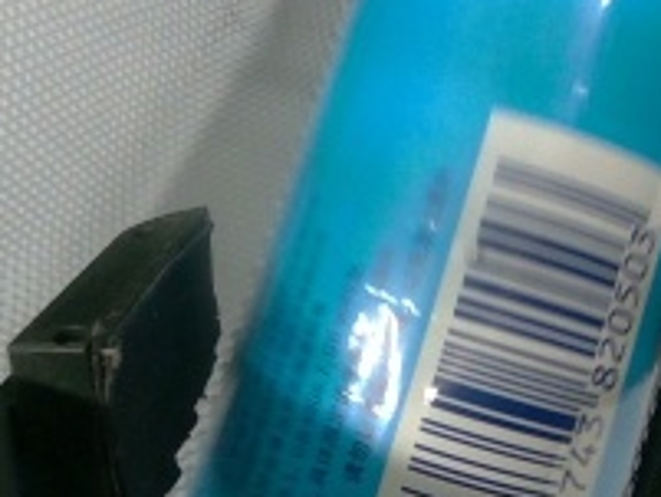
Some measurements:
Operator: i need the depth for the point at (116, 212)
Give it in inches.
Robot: Roughly 9.2 in from the viewpoint.
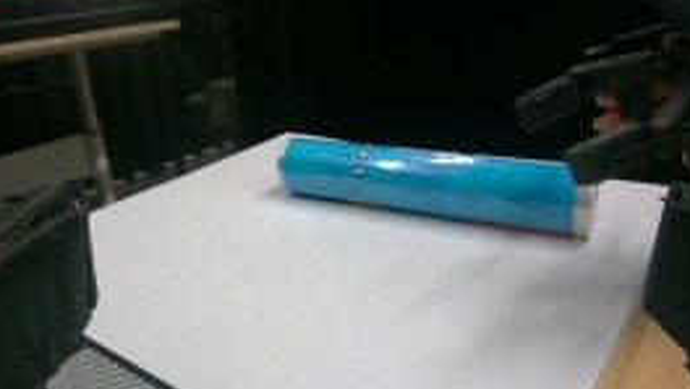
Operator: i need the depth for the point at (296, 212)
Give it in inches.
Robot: Roughly 22.4 in from the viewpoint.
